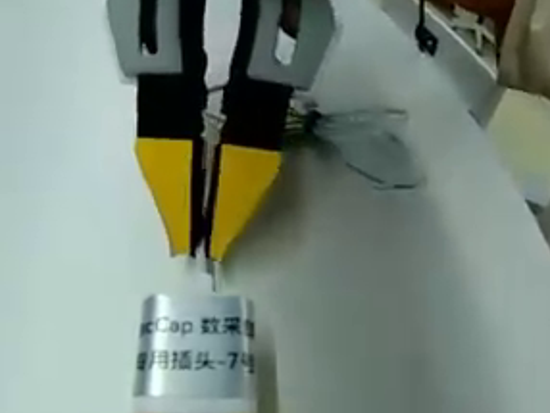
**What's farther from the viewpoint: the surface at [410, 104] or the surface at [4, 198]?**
surface at [410, 104]

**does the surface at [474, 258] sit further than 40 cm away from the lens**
no

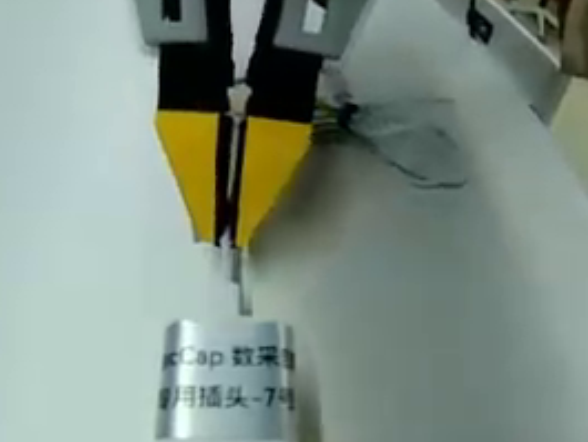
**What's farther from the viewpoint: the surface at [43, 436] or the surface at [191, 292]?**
surface at [191, 292]

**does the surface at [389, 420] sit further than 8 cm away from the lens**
yes

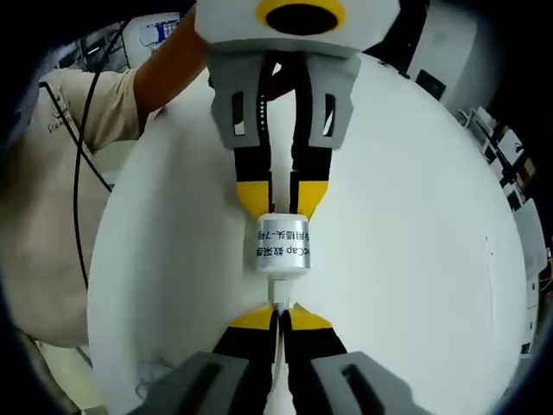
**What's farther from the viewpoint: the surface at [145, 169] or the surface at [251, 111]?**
surface at [145, 169]

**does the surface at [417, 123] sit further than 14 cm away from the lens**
yes

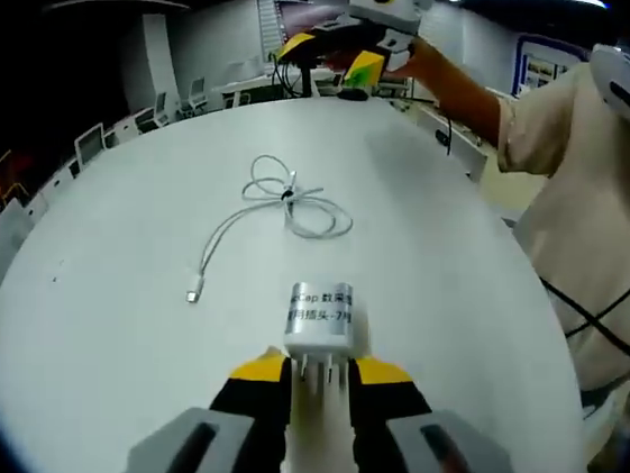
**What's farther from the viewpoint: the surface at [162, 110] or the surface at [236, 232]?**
surface at [162, 110]

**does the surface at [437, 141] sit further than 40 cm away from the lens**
yes

